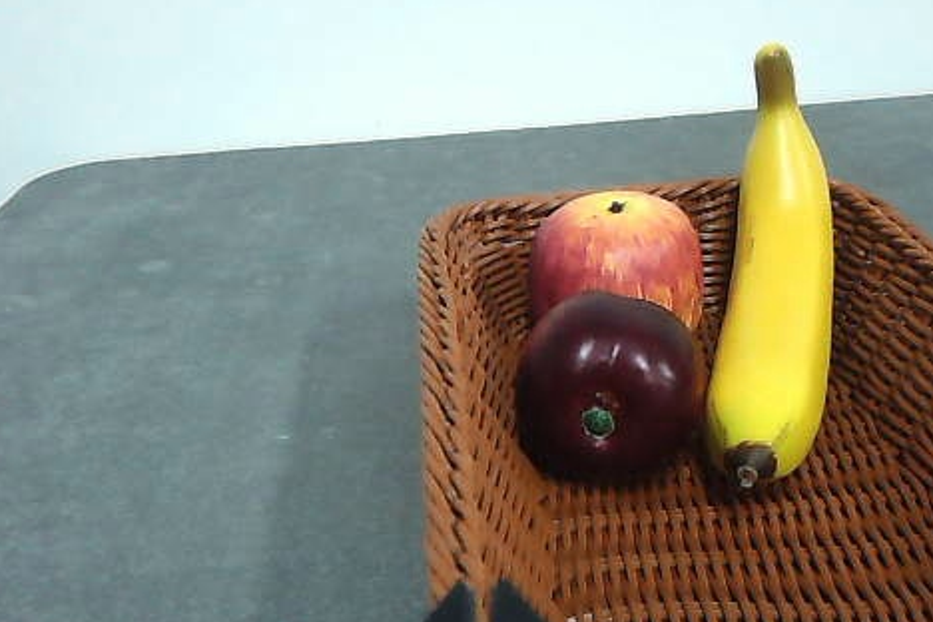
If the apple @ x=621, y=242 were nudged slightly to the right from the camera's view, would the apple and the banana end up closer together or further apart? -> closer together
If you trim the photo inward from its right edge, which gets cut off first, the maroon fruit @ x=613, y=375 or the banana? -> the banana
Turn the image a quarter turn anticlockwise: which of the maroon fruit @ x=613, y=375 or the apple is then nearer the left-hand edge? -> the apple
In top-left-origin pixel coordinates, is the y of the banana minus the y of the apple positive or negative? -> positive
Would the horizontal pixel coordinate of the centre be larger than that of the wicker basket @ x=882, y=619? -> no
